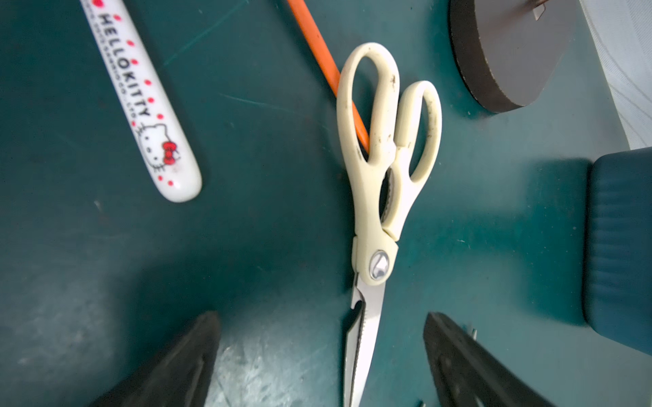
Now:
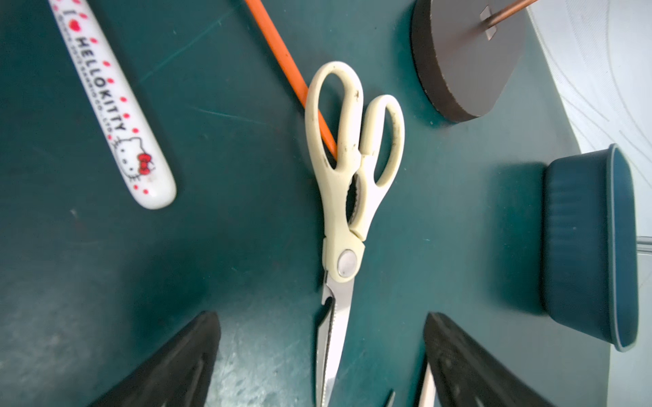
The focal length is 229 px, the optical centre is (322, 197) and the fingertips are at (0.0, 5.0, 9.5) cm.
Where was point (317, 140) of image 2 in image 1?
[350, 130]
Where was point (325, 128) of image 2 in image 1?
[357, 117]
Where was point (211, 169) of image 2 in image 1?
[237, 160]
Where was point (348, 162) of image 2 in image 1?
[382, 154]
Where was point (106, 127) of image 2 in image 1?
[130, 112]
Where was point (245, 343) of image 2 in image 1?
[270, 347]
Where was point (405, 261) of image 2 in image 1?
[439, 264]
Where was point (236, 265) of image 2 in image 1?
[262, 264]
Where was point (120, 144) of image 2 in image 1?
[144, 132]
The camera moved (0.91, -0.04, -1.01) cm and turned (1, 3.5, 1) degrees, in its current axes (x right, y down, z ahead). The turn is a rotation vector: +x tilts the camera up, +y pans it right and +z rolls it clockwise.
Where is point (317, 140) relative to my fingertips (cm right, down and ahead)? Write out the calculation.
Same point in image 1: (350, 130)
Lens distortion: small
Corrected for the turn = (350, 130) rotated by (-1, -3.5, -1) degrees = (335, 134)
Parallax in x = 335 - 317 = 18 px
Pixels from centre = 335 - 322 = 13 px
Depth = (focal length * move right - pixels from centre * move ahead) / parallax = (229 * 0.91 - 13 * (-1.01)) / 18 = (208.39 - (-13.13)) / 18 = 221.52 / 18 = 12.3 cm
Right of the camera: about -0.3 cm
Down from the camera: about -2.9 cm
Offset = (right, down, depth) - fingertips = (-0.3, -2.9, 12.3) - (0.0, 5.0, 9.5) = (-0.3, -7.9, 2.8) cm
If I closed now, would that point be between the fingertips? no
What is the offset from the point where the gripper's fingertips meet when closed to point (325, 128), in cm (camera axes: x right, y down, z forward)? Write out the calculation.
Same point in image 1: (357, 117)
Lens distortion: small
Corrected for the turn = (357, 117) rotated by (-1, -3.5, -1) degrees = (341, 122)
Parallax in x = 341 - 325 = 16 px
Pixels from centre = 341 - 322 = 19 px
Depth = (focal length * move right - pixels from centre * move ahead) / parallax = (229 * 0.91 - 19 * (-1.01)) / 16 = (208.39 - (-19.19)) / 16 = 227.58 / 16 = 14.2 cm
Right of the camera: about 0.2 cm
Down from the camera: about -4.0 cm
Offset = (right, down, depth) - fingertips = (0.2, -4.0, 14.2) - (0.0, 5.0, 9.5) = (0.2, -9.0, 4.7) cm
If I closed now, would that point be between the fingertips? no
